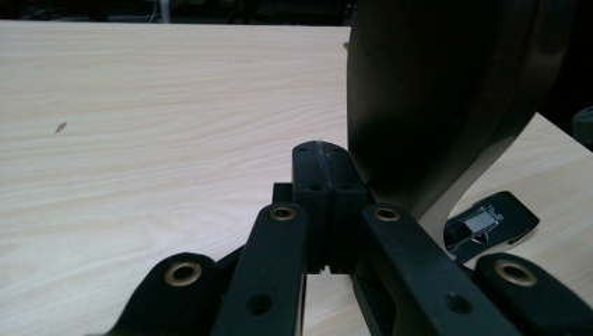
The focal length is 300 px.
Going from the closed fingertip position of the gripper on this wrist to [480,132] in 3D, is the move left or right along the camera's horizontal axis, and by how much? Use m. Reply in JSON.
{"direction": "right", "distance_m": 0.031}

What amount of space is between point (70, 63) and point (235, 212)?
27.7 cm

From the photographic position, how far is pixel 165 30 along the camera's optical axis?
1.455 feet

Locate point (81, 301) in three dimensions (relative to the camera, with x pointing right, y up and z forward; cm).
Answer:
(-13.9, -8.8, 19.6)

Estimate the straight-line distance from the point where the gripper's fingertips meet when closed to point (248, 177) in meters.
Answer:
0.19

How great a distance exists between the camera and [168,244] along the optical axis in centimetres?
23.4

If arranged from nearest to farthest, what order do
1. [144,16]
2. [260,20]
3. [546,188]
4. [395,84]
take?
[395,84]
[546,188]
[260,20]
[144,16]

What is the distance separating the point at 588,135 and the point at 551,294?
0.23 meters

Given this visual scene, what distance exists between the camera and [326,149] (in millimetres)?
125

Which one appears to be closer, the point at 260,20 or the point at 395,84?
the point at 395,84

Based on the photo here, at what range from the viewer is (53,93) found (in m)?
0.32

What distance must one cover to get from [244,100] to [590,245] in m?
0.42

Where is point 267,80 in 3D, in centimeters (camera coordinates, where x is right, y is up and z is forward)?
(-3.7, 11.8, 41.3)

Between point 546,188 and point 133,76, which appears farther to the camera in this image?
point 546,188

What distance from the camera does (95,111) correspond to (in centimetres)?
30.9

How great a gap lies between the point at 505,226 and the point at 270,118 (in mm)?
274

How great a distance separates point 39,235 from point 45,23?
0.33 meters

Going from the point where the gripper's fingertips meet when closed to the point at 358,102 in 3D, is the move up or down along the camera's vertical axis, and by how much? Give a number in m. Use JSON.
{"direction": "up", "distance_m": 0.032}

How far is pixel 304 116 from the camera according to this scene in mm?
376

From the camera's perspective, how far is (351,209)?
3.40 inches

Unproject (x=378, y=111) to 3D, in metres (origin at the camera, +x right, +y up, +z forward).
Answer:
(0.028, 0.019, 0.100)

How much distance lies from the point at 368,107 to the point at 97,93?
0.33m

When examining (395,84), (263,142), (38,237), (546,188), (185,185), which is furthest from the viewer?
(546,188)

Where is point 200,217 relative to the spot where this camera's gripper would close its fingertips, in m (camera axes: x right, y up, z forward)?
(-0.090, -0.036, 0.142)

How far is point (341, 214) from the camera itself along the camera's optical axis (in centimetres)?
8.7

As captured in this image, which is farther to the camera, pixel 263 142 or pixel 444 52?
pixel 263 142

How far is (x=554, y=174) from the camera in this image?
411 mm
